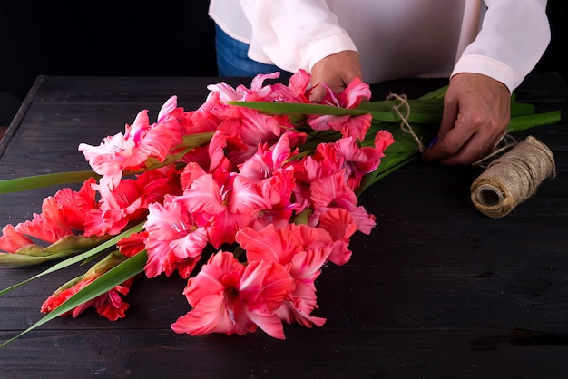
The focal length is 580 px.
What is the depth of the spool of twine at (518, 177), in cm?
89.8
